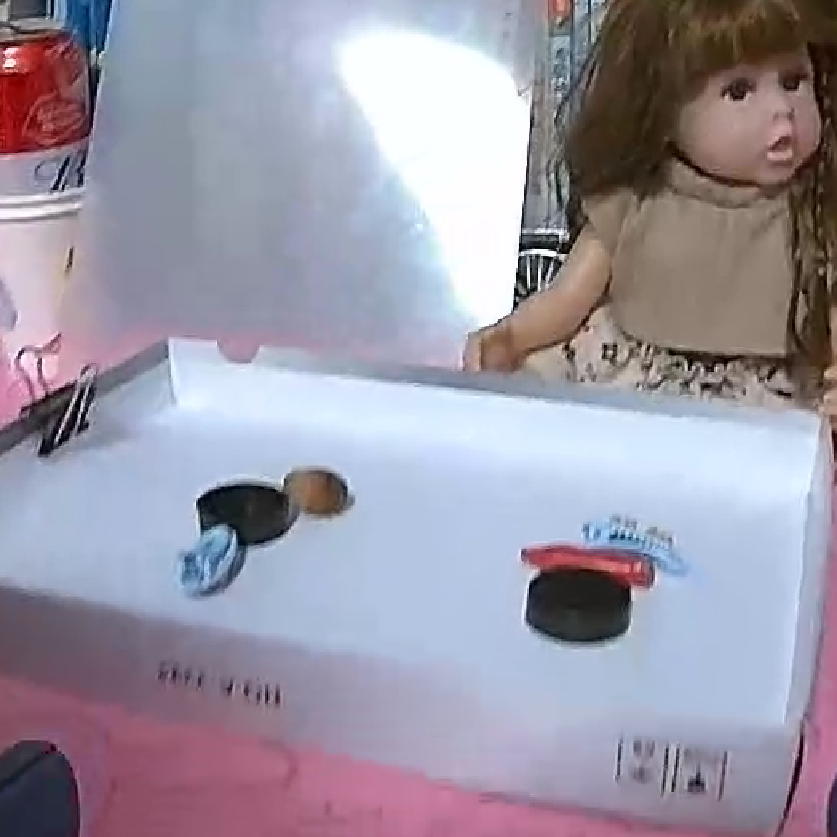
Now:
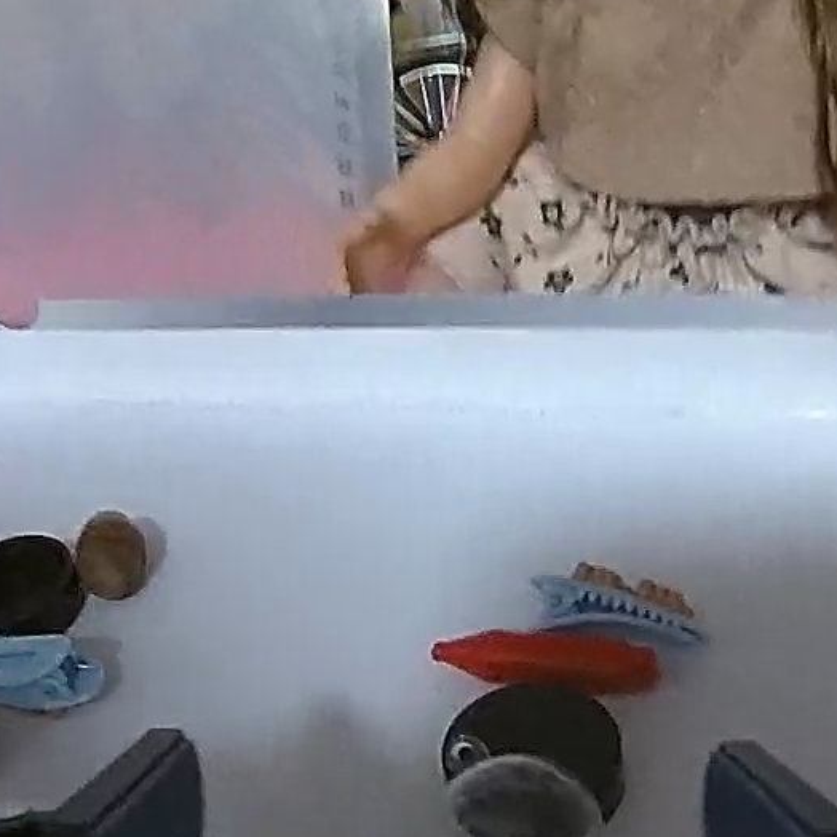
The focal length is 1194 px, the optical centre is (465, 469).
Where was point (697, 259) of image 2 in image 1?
[701, 393]
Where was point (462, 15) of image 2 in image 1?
[569, 211]
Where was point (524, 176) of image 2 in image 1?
[594, 325]
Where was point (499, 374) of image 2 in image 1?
[566, 433]
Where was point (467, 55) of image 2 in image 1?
[564, 243]
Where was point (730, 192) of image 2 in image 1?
[728, 348]
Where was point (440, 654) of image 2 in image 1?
[523, 556]
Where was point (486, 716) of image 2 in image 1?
[552, 578]
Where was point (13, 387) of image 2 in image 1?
[223, 401]
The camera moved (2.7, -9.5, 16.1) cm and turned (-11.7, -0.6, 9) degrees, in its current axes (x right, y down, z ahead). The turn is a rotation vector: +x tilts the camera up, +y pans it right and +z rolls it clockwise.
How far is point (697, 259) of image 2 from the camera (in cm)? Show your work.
Same point in image 1: (701, 393)
Lens distortion: small
Corrected for the turn = (701, 393) rotated by (11.7, 0.6, -9) degrees = (688, 103)
Shift in y = 103 - 259 = -156 px
Pixels from centre = 103 - 469 = -366 px
Depth = (focal length * move down - pixels from centre * move ahead) / shift = (1194 * (-9.5) - (-366) * 16.1) / (-156) = (-11343 - (-5892.6)) / (-156) = -5450.4 / (-156) = 34.9 cm
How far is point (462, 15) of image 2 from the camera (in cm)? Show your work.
Same point in image 1: (569, 211)
Lens distortion: too large to triangulate
Depth: about 36.0 cm
